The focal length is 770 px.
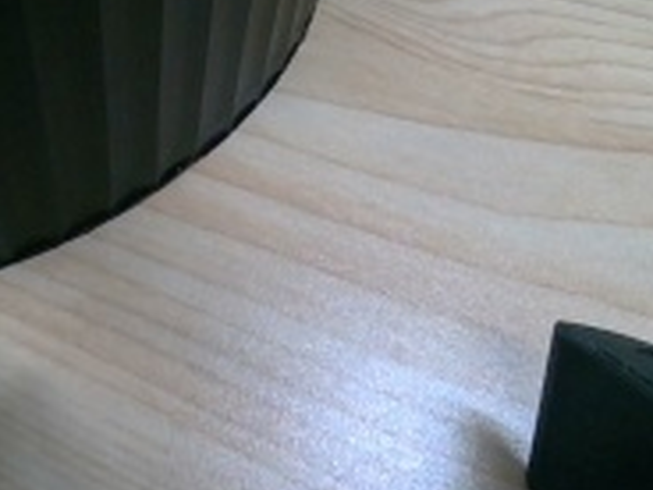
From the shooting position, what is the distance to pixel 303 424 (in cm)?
10.4

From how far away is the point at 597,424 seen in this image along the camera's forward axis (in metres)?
0.08

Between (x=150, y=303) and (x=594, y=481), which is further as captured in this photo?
(x=150, y=303)

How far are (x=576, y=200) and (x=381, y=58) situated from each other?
0.136 ft

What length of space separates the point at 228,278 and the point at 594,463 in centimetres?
5.4

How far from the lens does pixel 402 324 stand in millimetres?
115

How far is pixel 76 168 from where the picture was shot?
101mm

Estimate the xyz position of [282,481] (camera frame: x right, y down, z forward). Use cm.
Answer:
(-0.6, 3.1, 9.9)

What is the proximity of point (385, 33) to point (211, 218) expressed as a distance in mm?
53

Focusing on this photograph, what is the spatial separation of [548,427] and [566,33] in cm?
9.0

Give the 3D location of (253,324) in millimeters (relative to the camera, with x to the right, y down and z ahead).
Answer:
(-11, 12, 111)

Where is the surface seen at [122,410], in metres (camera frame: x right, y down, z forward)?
(-0.027, 0.022, 0.100)

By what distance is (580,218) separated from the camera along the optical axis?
0.433 feet

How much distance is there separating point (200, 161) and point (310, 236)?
2.2cm

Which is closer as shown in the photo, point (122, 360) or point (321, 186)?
point (122, 360)

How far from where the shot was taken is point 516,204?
0.432 feet

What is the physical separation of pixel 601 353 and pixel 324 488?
37mm

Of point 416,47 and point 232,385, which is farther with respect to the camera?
point 416,47

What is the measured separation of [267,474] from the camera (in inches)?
3.90

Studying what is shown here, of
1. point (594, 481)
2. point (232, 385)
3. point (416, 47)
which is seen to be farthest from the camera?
point (416, 47)

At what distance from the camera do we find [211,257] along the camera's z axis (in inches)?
4.57

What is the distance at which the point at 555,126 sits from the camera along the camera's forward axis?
0.468 ft

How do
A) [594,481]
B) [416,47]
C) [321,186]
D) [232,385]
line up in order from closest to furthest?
[594,481]
[232,385]
[321,186]
[416,47]
